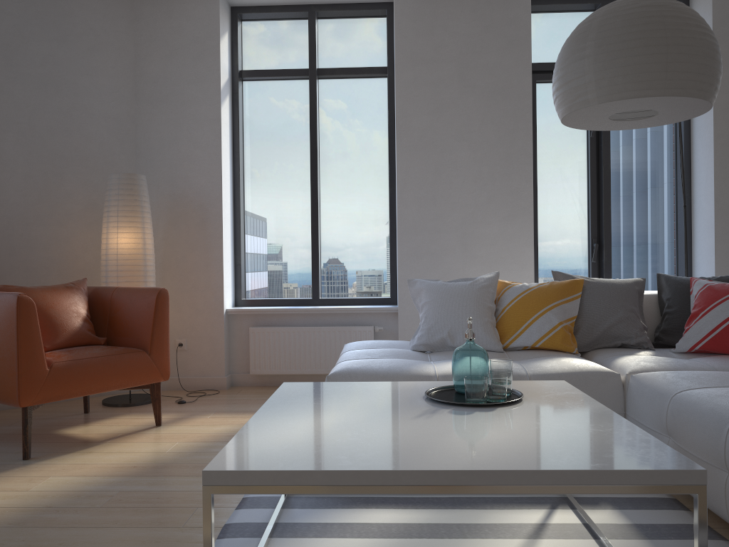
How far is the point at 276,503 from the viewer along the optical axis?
236 centimetres

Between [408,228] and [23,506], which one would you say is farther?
[408,228]

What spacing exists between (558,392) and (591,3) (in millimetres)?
3883

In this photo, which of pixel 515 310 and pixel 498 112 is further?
pixel 498 112

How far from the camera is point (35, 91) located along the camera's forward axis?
168 inches

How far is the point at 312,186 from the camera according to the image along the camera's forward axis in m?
5.03

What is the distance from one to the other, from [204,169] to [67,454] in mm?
2344

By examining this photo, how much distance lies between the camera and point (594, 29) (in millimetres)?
2267

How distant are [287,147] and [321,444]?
3.90 metres

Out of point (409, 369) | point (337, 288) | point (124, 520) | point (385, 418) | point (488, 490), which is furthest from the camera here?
point (337, 288)

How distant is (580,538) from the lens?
2.02 meters

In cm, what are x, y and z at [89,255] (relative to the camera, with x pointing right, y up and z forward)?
(-196, 13, 450)

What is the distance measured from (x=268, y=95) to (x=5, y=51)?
187 centimetres

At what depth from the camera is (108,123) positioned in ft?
15.1

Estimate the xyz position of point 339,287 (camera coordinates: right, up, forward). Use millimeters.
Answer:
(-200, -113, 5151)

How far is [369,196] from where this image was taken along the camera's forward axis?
202 inches

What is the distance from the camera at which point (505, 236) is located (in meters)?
4.64

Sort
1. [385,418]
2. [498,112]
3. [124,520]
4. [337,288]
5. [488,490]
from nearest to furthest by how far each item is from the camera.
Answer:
[488,490]
[385,418]
[124,520]
[498,112]
[337,288]

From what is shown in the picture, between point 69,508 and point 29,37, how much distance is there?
330 cm

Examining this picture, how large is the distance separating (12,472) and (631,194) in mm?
4593

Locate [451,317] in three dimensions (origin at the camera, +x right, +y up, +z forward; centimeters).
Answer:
(48, -24, 346)

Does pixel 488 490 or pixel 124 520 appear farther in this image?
pixel 124 520

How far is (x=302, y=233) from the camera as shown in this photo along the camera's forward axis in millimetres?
5160
